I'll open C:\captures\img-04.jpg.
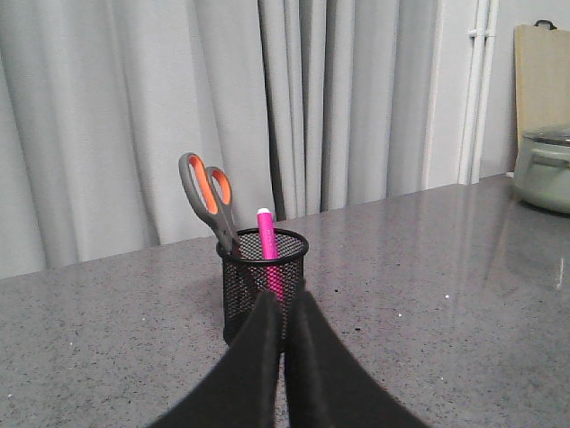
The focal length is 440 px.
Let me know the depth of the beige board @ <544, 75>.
1.149 m

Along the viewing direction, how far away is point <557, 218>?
0.810 m

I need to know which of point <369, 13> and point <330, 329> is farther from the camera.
Point <369, 13>

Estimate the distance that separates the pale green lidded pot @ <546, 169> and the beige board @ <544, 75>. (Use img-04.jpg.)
0.475 m

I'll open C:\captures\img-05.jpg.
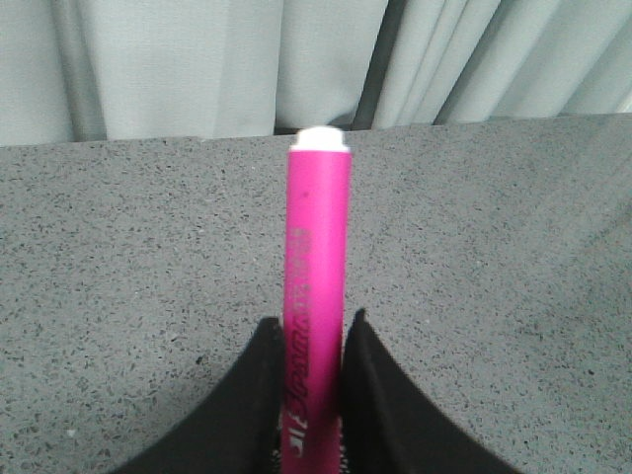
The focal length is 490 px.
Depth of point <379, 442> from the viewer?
0.071 m

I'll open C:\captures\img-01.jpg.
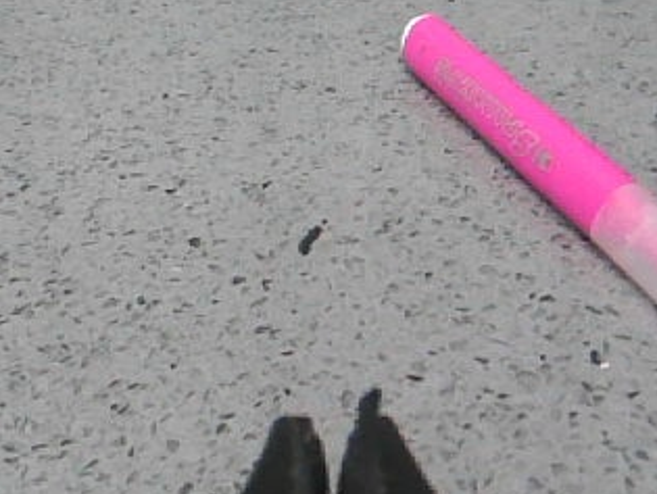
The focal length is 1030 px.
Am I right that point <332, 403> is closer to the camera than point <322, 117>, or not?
Yes

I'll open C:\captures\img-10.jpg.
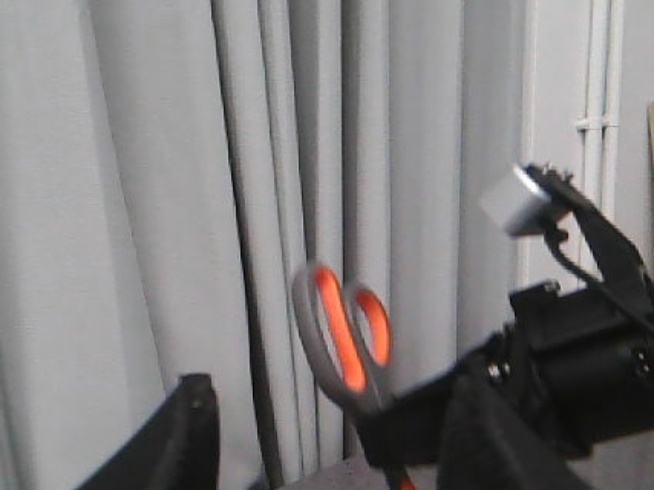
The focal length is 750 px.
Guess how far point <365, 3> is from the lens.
0.771 m

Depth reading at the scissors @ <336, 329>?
0.347 m

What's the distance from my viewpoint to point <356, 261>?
0.840 m

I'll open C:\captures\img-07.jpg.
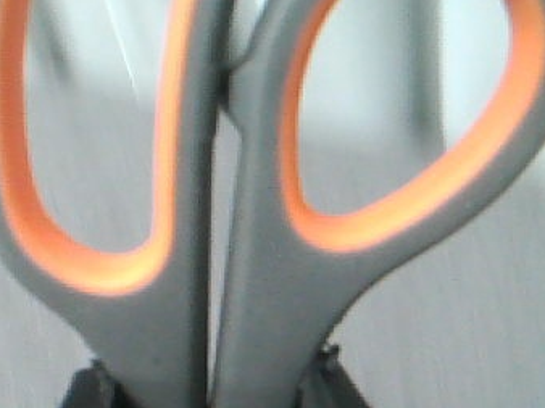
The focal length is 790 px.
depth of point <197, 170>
0.112 m

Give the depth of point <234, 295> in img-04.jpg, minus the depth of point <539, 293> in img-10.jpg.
0.103 m

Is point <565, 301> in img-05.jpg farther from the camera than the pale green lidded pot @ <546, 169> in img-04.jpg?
No

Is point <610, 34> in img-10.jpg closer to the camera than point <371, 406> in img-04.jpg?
No

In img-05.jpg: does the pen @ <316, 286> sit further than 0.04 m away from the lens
Yes

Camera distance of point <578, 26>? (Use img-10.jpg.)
0.993 m

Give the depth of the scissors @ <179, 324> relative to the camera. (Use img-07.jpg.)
0.106 m

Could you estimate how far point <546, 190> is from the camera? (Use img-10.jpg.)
0.296 m

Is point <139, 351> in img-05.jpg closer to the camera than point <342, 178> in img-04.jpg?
Yes

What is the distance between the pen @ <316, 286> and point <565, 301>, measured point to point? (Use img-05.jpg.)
0.310 m

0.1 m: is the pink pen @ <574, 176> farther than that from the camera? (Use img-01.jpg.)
Yes

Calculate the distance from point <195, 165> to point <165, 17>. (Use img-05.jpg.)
0.097 m

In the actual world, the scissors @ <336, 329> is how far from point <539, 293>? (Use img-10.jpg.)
0.092 m

